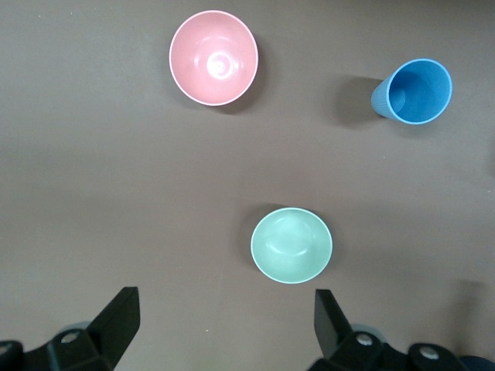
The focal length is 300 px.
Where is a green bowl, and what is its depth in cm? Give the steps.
Pixel: (291, 239)
Opposite edges: (250, 245), (332, 245)
Size in pixels = 332 - 250 = 82 px
True size ≈ 13.8 cm
Distance from the camera = focal length × true size / size in pixels = 300 × 13.8 / 82 = 50.5 cm
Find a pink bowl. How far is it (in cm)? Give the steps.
Pixel: (213, 52)
Opposite edges: (180, 25), (245, 89)
Size in pixels = √((245 - 180)² + (89 - 25)²) = 91 px
True size ≈ 13.5 cm
Distance from the camera = focal length × true size / size in pixels = 300 × 13.5 / 91 = 44.5 cm
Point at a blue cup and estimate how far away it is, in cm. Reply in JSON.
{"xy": [414, 94], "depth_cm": 46.0}
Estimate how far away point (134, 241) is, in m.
0.577
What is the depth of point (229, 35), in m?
0.469
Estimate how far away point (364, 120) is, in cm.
50.2
